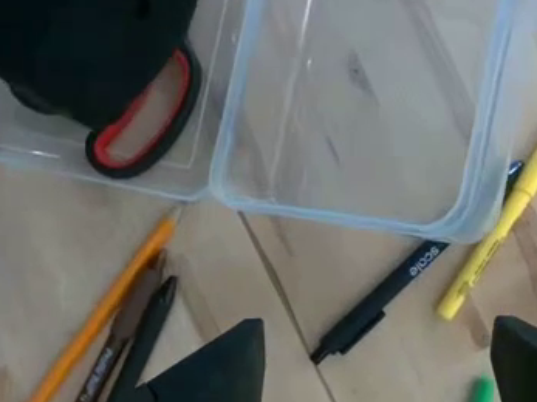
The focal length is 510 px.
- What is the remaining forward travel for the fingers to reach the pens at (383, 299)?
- 5.2 in.
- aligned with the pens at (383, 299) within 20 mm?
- No.
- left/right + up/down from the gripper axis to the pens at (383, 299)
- Right: 0.4 in, down: 2.0 in.
